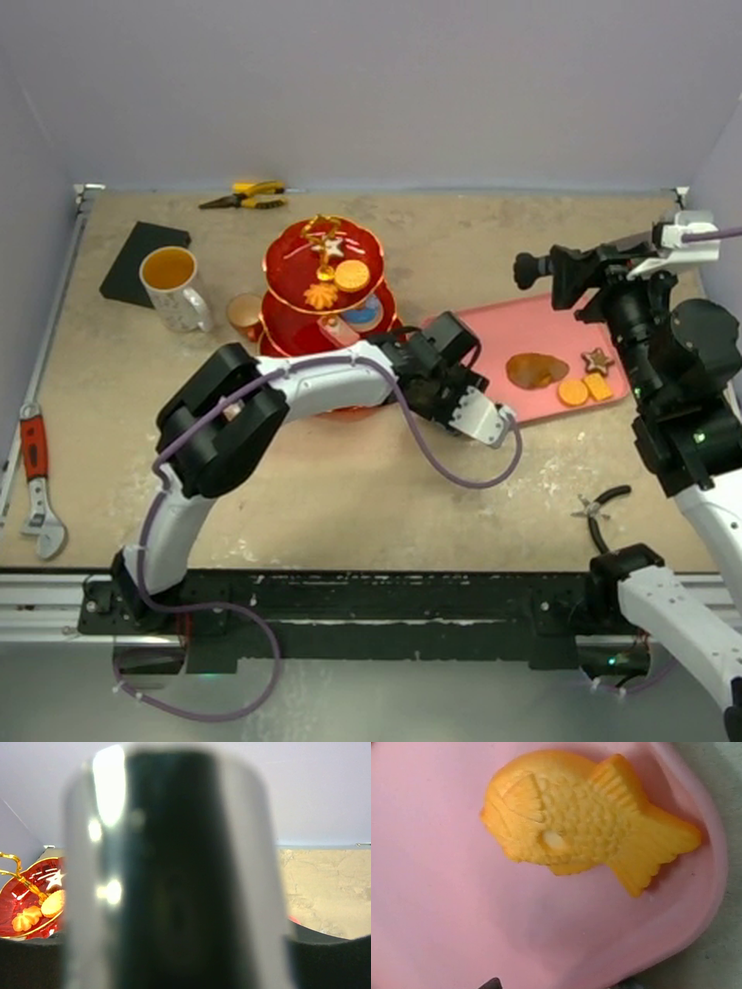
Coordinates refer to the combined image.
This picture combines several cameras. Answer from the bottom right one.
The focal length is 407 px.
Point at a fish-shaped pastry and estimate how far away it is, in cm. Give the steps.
Pixel: (585, 819)
Opposite edges: (488, 785), (697, 846)
Span in the image = √((697 - 488)² + (846 - 785)²) = 218 px
Physical span ≈ 6.0 cm
Depth = focal length × physical span / span in the image = 407 × 6.0 / 218 = 11.2 cm
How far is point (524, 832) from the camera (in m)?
0.11
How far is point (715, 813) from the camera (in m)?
0.11
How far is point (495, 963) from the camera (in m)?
0.17
